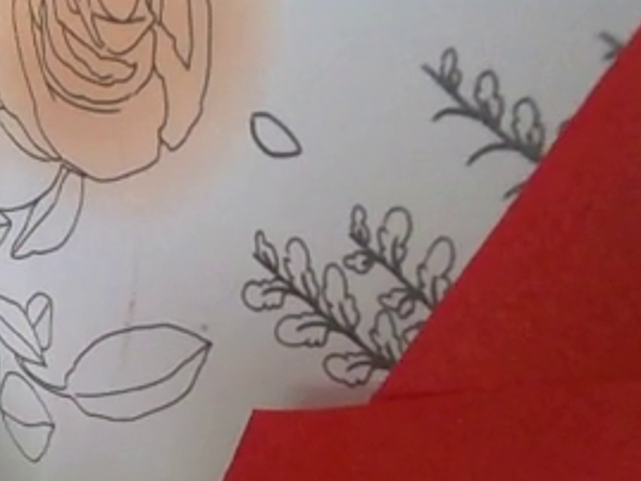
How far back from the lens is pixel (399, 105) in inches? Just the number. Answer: 2.5
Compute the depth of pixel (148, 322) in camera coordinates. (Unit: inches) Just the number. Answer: 3.1
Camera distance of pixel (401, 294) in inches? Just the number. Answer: 2.6
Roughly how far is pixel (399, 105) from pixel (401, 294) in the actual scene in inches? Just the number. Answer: 0.5
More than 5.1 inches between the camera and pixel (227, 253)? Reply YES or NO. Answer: NO.
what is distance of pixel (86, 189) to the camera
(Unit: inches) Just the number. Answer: 3.2
